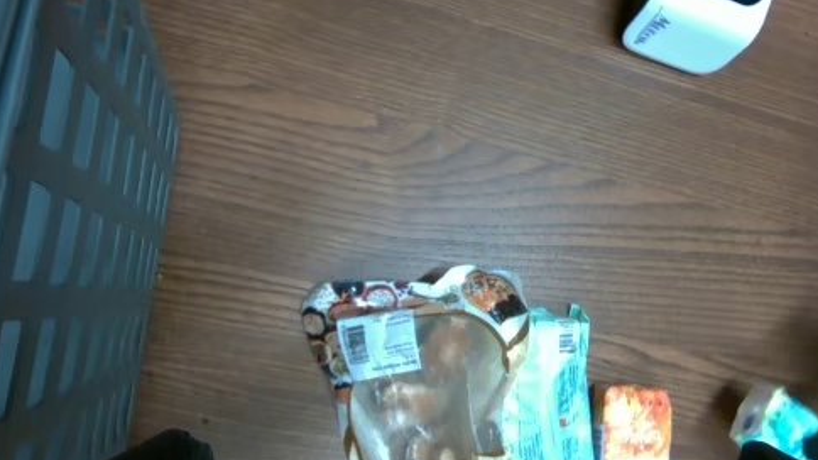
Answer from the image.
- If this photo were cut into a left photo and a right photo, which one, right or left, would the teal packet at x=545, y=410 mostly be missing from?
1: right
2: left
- 2
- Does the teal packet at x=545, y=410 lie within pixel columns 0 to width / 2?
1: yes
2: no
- 2
